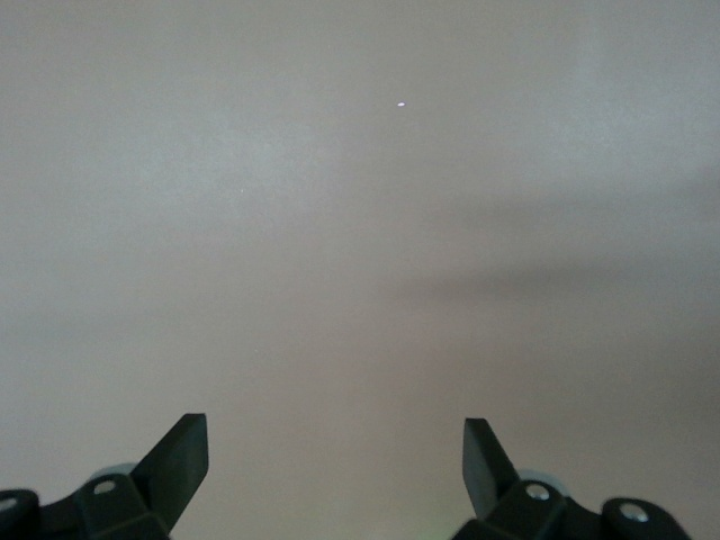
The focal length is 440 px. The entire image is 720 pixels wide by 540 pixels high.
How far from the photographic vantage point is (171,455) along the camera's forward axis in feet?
0.403

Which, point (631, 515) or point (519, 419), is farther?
point (519, 419)

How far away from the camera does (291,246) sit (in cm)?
59.3

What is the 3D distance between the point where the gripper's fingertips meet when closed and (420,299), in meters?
0.449

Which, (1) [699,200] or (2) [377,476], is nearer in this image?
(1) [699,200]

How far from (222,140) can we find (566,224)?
467 mm

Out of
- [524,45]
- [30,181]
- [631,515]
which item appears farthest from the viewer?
[30,181]

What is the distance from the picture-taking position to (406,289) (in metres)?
0.601

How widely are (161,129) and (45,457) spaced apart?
1.757ft

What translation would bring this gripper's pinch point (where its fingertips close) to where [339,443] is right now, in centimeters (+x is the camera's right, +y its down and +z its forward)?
(-2.6, 19.1, 48.9)

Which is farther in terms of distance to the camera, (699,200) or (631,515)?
(699,200)

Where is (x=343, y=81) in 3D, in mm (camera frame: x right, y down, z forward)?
(-25, -244, 548)

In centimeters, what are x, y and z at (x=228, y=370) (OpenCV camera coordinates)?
(-19.6, 14.0, 63.3)

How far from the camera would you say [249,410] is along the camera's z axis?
2.118 ft

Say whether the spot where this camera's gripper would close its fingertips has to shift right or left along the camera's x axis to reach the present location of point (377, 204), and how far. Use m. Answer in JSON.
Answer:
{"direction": "right", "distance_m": 0.029}

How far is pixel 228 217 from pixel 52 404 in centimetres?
40.2

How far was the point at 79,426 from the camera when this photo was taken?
659 millimetres

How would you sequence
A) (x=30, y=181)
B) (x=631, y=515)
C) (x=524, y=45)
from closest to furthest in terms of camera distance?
1. (x=631, y=515)
2. (x=524, y=45)
3. (x=30, y=181)

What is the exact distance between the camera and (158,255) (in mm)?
601

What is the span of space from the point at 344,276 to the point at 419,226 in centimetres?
12.1

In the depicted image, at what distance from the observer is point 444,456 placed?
0.652m

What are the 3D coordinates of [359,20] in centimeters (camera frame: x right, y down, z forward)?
(-0.5, -31.3, 53.3)

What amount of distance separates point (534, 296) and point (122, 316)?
0.583 m

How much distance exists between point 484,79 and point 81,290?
0.617 meters

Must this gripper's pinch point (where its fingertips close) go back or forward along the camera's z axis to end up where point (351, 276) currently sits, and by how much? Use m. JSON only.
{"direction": "forward", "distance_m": 0.435}

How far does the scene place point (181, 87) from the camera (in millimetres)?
555

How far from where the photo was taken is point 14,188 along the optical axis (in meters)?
0.586
